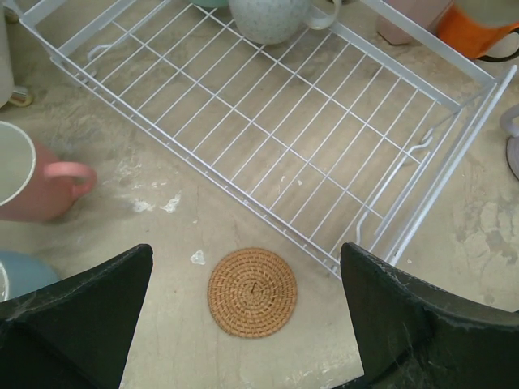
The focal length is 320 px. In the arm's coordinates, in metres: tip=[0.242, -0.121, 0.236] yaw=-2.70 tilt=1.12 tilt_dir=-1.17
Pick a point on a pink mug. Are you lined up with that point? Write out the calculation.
Pink mug: pixel (38, 188)
Spot straight below the gripper: (239, 273)
Offset right in the picture ≈ -0.180 m
Offset up in the picture ≈ 0.068 m
Picture right, in the arm's axes = (cos(yaw), sin(yaw)) = (cos(-2.70), sin(-2.70)) = (-0.904, -0.427)
Picture up, in the arm's axes = (-sin(yaw), cos(yaw)) = (0.427, -0.904)
Move = offset right * picture right + offset up * picture up = -0.180 * (-0.904, -0.427) + 0.068 * (0.427, -0.904) = (0.192, 0.015) m
Goal = tip + move = (0.242, -0.121) + (0.192, 0.015) = (0.434, -0.106) m
Length of the move = sqrt(0.192^2 + 0.015^2) = 0.193 m
Lined up (within 0.02 m)? 0.193 >= 0.02, so no
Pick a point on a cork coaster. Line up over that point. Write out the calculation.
Cork coaster: pixel (253, 287)
Spot straight below the gripper: (239, 273)
Offset right in the picture ≈ 0.015 m
Offset up in the picture ≈ -0.015 m
Picture right, in the arm's axes = (cos(yaw), sin(yaw)) = (cos(-2.70), sin(-2.70)) = (-0.904, -0.427)
Picture up, in the arm's axes = (-sin(yaw), cos(yaw)) = (0.427, -0.904)
Move = offset right * picture right + offset up * picture up = 0.015 * (-0.904, -0.427) + (-0.015) * (0.427, -0.904) = (-0.020, 0.007) m
Goal = tip + move = (0.242, -0.121) + (-0.020, 0.007) = (0.222, -0.114) m
Length of the move = sqrt((-0.020)^2 + 0.007^2) = 0.021 m
Lined up before the move (within 0.02 m)? 0.021 >= 0.02, so no
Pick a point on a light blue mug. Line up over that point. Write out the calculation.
Light blue mug: pixel (24, 275)
Spot straight below the gripper: (239, 273)
Offset right in the picture ≈ -0.185 m
Offset up in the picture ≈ -0.006 m
Picture right, in the arm's axes = (cos(yaw), sin(yaw)) = (cos(-2.70), sin(-2.70)) = (-0.904, -0.427)
Picture up, in the arm's axes = (-sin(yaw), cos(yaw)) = (0.427, -0.904)
Move = offset right * picture right + offset up * picture up = -0.185 * (-0.904, -0.427) + (-0.006) * (0.427, -0.904) = (0.165, 0.084) m
Goal = tip + move = (0.242, -0.121) + (0.165, 0.084) = (0.407, -0.037) m
Length of the move = sqrt(0.165^2 + 0.084^2) = 0.185 m
Lined up before the move (within 0.02 m)? 0.185 >= 0.02, so no
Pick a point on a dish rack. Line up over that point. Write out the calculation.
Dish rack: pixel (337, 145)
Spot straight below the gripper: (239, 273)
Offset right in the picture ≈ 0.124 m
Offset up in the picture ≈ 0.162 m
Picture right, in the arm's axes = (cos(yaw), sin(yaw)) = (cos(-2.70), sin(-2.70)) = (-0.904, -0.427)
Picture up, in the arm's axes = (-sin(yaw), cos(yaw)) = (0.427, -0.904)
Move = offset right * picture right + offset up * picture up = 0.124 * (-0.904, -0.427) + 0.162 * (0.427, -0.904) = (-0.043, -0.199) m
Goal = tip + move = (0.242, -0.121) + (-0.043, -0.199) = (0.199, -0.320) m
Length of the move = sqrt((-0.043)^2 + (-0.199)^2) = 0.204 m
Lined up before the move (within 0.02 m)? 0.204 >= 0.02, so no
